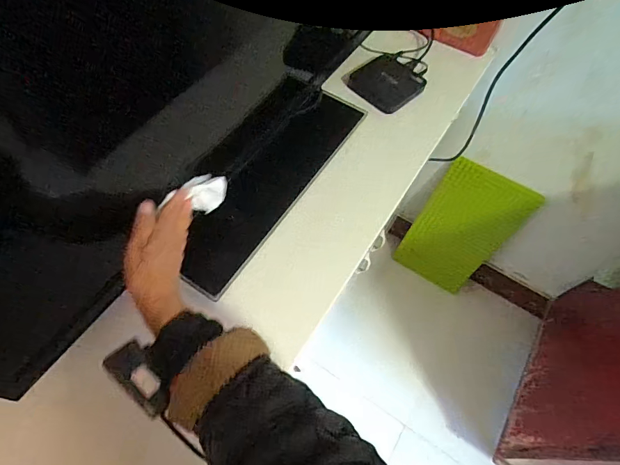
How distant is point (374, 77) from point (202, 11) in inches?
12.86

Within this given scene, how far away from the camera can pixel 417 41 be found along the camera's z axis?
800 millimetres

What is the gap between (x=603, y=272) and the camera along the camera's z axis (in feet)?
3.144

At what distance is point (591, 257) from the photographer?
3.330 ft

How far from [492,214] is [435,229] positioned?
0.540ft

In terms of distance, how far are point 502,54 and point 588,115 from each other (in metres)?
0.241

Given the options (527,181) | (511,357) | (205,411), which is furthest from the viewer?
(511,357)

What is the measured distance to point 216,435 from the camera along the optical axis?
11.74 inches

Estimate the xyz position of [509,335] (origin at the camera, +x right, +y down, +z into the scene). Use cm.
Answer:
(58.4, 30.5, 121.4)

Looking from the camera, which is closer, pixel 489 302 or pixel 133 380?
pixel 133 380

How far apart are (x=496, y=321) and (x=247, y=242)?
3.246 ft

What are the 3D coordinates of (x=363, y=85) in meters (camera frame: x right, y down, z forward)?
(0.096, -0.272, 0.735)

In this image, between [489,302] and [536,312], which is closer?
[536,312]

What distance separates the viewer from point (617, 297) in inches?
35.01

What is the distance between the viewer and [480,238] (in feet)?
3.913

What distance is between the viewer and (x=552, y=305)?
1110 mm

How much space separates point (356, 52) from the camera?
2.459 feet

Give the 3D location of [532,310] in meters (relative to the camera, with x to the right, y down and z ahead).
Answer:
(0.631, 0.222, 1.181)

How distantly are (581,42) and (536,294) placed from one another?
25.81 inches

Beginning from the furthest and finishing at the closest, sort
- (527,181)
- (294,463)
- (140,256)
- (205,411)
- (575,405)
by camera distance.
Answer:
(527,181) > (575,405) > (140,256) > (205,411) > (294,463)

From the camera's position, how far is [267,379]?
31.2cm

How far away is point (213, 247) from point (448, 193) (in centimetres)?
83.4
